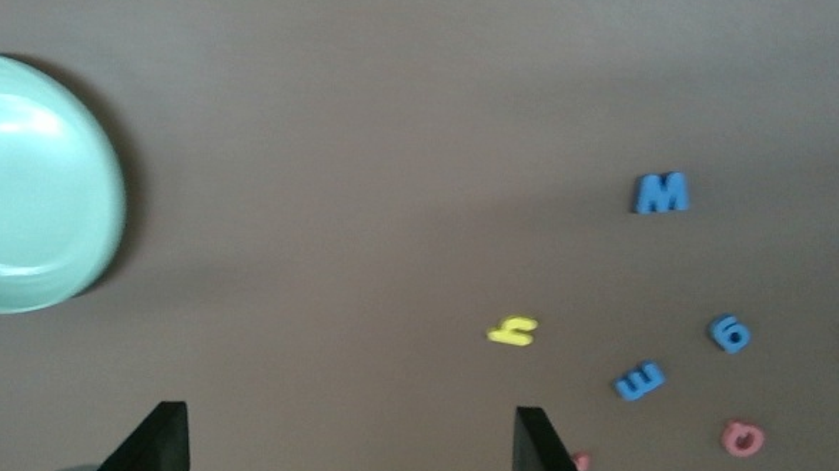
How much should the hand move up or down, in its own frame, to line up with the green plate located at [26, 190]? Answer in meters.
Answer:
0.065 meters up
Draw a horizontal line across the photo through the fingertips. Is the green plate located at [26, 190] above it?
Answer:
yes
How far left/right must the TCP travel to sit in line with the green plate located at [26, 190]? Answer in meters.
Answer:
0.273 meters left
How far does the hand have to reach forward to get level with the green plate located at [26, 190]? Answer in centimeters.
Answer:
27.2 centimeters
